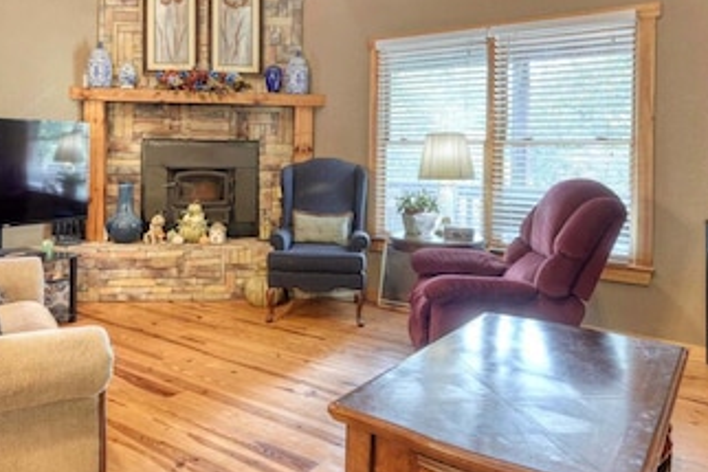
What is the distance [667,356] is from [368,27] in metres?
3.41

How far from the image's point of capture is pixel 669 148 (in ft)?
12.4

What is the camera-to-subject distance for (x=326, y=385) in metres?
3.21

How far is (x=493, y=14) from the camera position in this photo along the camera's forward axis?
4211mm

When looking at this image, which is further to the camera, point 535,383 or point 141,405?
point 141,405

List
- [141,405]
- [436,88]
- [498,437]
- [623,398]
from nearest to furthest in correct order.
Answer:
[498,437] < [623,398] < [141,405] < [436,88]

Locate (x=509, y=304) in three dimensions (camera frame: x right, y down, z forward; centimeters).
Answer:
(74, 31, 308)

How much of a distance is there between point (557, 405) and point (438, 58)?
327 centimetres

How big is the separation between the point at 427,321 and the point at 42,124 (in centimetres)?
300

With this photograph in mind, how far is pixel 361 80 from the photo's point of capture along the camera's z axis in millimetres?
4825

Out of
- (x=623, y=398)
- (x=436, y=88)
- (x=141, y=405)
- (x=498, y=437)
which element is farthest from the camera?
(x=436, y=88)

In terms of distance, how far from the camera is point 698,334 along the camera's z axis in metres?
3.87

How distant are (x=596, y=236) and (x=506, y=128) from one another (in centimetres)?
147

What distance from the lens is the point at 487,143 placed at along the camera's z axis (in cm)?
436

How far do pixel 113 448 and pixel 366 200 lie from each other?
9.10 feet

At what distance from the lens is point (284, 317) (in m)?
4.38

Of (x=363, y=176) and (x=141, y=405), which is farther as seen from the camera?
(x=363, y=176)

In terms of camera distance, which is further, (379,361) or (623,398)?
(379,361)

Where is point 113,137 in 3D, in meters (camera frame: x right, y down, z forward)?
(-2.00, -0.82, 4.71)

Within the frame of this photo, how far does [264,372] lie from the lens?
3.33 m

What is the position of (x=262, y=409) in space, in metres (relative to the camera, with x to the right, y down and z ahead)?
(-0.44, 0.79, 2.88)

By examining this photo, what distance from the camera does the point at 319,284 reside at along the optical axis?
13.7ft

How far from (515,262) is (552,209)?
0.44 meters
